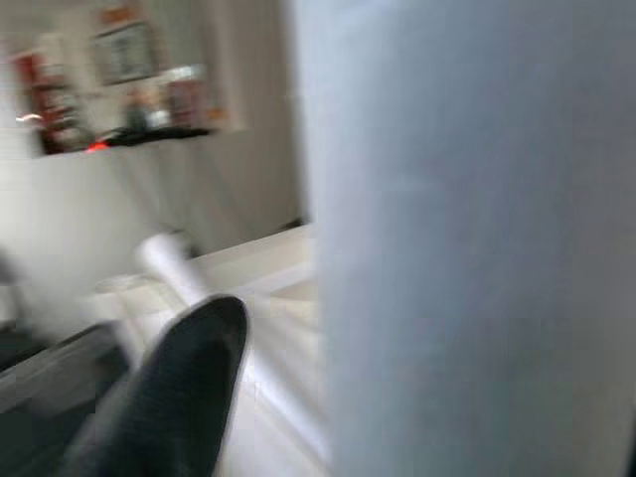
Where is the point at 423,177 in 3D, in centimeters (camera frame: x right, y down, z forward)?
(2.1, -1.1, 7.7)

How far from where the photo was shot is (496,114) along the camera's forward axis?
7.0cm

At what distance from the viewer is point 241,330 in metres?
0.09

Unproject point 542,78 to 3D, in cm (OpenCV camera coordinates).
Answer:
(3.9, -2.7, 6.9)

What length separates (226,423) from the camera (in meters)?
0.08

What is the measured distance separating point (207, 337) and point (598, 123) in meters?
0.08

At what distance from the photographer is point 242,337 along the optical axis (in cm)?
9.0

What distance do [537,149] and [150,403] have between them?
7.8 cm

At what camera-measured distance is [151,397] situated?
0.06 meters

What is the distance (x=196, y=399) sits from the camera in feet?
0.23

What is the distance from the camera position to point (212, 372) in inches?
2.99

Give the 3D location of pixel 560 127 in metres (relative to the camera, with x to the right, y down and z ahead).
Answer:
(0.044, -0.019, 0.070)

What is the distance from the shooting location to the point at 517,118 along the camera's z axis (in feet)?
0.23

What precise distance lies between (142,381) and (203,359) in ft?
0.04

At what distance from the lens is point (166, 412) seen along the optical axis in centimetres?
6.5
